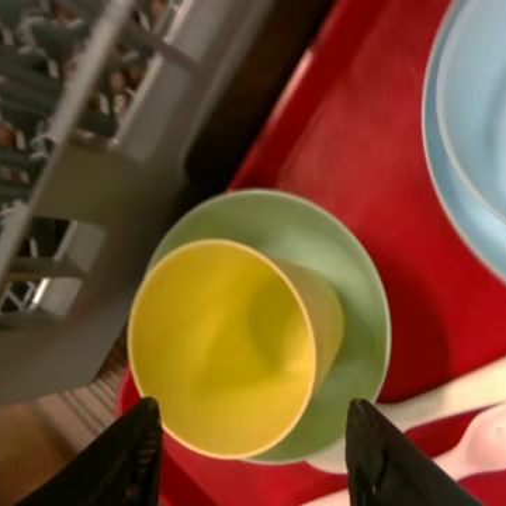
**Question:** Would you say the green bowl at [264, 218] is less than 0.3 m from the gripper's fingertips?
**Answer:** yes

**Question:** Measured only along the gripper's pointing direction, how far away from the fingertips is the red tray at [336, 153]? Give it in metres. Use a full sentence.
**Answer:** Looking down the gripper's axis, the fingertips are behind the red tray at [336, 153] by 0.160 m.

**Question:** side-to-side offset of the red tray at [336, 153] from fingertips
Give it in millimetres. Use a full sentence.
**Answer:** The sideways correction needed to align the end effector with the red tray at [336, 153] is 41 mm to the right.

